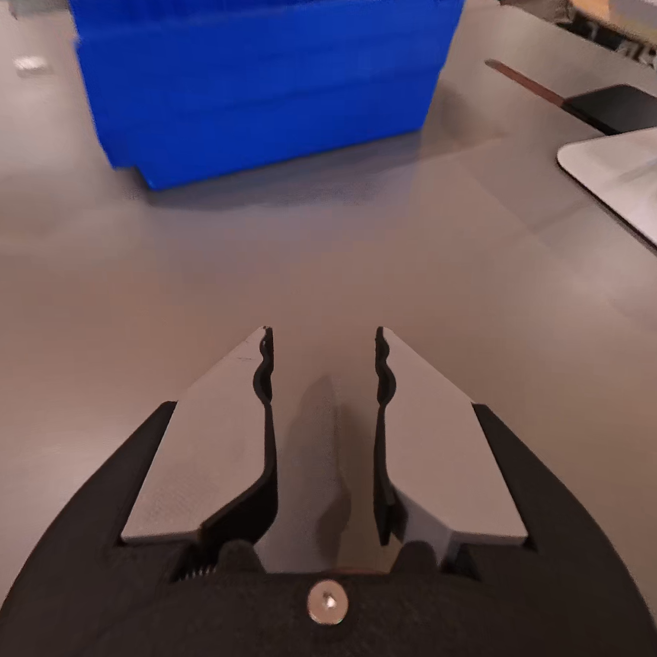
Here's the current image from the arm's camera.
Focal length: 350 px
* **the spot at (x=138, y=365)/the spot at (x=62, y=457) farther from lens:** spot at (x=138, y=365)
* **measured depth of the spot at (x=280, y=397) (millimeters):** 193
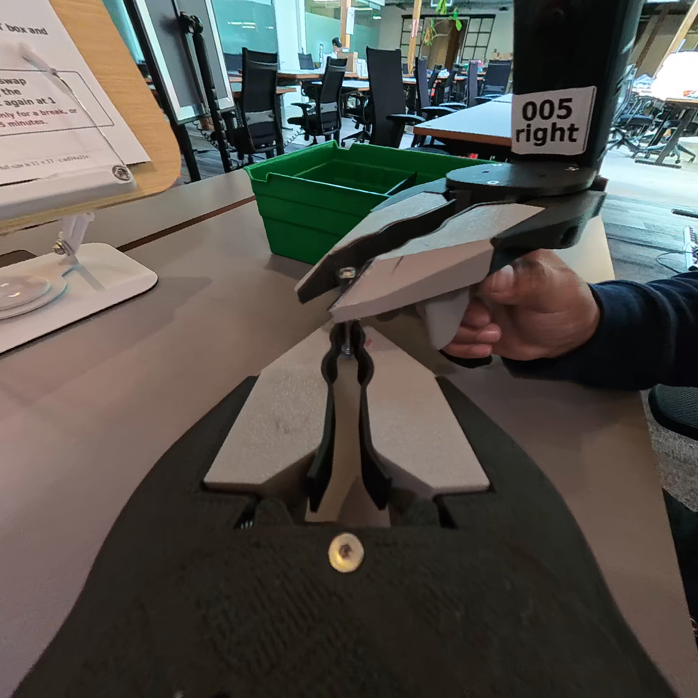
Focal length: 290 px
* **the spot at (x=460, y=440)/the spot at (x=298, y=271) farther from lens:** spot at (x=298, y=271)
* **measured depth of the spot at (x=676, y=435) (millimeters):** 1095
